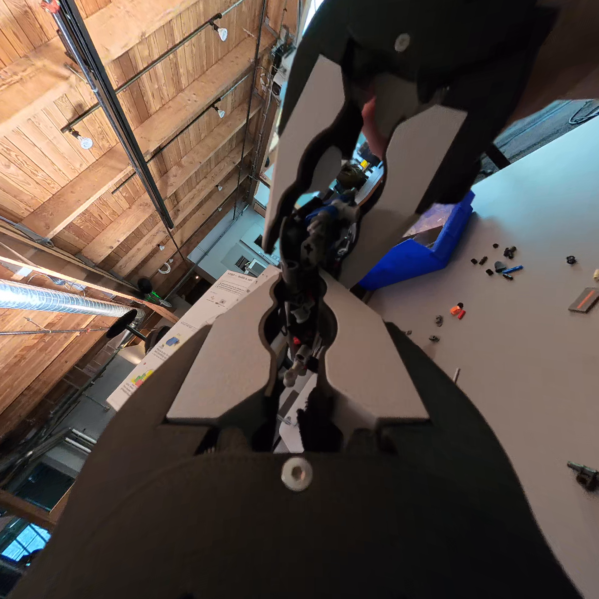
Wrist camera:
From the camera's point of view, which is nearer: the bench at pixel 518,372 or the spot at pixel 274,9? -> The bench at pixel 518,372.
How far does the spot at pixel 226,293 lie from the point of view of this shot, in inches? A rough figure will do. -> 27 in.
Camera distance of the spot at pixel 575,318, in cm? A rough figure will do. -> 27 cm.
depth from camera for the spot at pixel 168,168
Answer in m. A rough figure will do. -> 4.47 m.
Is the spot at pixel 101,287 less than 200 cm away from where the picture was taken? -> Nope.
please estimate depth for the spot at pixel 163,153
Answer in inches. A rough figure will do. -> 160 in.
